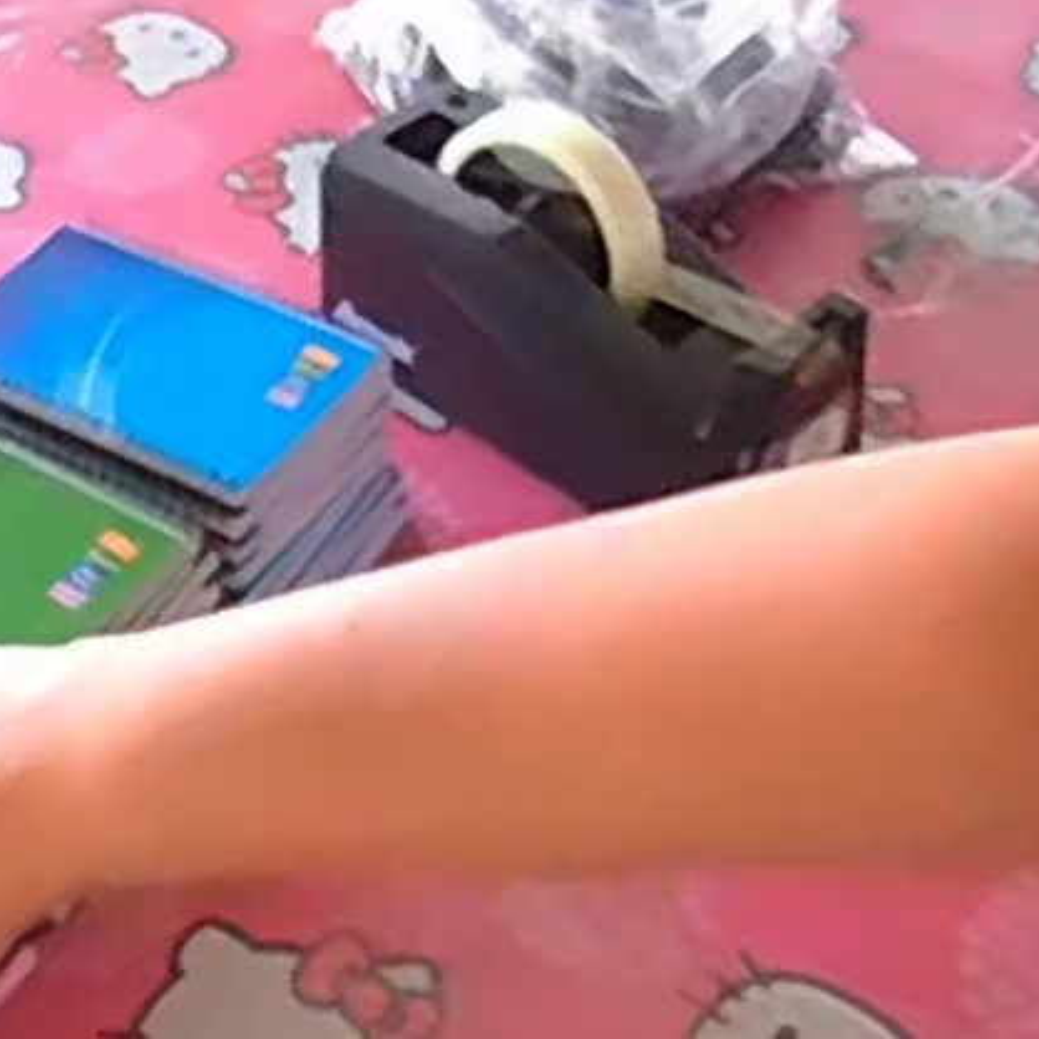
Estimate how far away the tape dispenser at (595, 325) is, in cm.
68.5
